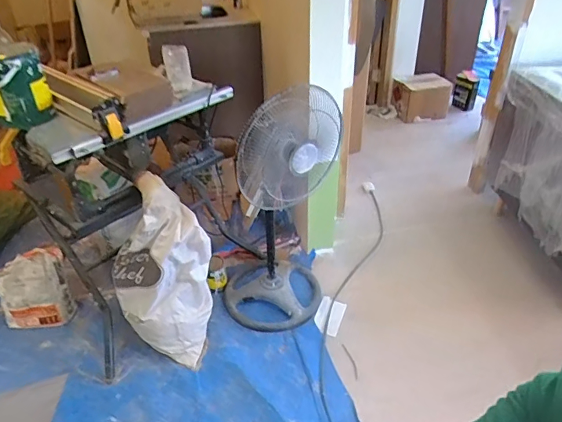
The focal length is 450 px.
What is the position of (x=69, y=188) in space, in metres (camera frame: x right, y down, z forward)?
(-0.675, -0.071, 1.437)

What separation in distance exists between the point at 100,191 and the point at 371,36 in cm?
169.3

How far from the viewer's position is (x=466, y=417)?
64.83 inches

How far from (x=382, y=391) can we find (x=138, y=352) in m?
0.955

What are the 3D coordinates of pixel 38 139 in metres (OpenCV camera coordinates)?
(-0.727, -0.214, 1.347)

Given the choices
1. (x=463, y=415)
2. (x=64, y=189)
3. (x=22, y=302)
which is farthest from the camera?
(x=22, y=302)

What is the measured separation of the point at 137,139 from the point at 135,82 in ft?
0.624

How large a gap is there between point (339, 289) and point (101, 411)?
112.6cm

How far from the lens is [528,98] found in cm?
251.8

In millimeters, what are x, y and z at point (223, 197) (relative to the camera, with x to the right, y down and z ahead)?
(-330, -78, 2574)

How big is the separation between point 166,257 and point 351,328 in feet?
3.010

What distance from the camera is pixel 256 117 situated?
1409mm

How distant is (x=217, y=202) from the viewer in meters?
2.625

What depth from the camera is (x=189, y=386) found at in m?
1.625

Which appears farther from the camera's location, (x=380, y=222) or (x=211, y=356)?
(x=380, y=222)

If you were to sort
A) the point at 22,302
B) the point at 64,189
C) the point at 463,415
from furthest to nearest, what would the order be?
the point at 22,302
the point at 463,415
the point at 64,189

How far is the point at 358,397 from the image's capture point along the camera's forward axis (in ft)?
5.112

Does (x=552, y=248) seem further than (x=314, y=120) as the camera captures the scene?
Yes

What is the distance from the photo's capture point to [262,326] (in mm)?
1850

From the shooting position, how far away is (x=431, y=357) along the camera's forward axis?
1.927m

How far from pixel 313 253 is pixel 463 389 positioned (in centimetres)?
88.7

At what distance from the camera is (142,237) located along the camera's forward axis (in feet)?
5.140

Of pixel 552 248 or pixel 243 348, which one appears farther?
pixel 552 248
